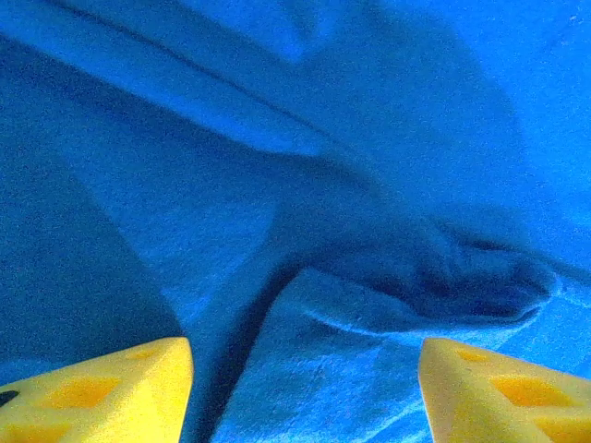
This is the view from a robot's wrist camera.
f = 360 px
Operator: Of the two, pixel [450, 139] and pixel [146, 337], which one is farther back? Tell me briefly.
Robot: Pixel [450, 139] is farther.
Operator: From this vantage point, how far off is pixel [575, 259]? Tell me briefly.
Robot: The depth is 17.1 cm.
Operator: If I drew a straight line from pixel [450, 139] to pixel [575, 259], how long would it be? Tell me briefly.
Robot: About 10.5 cm, straight-line.
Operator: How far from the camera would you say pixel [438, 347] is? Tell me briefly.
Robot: About 8.3 cm.
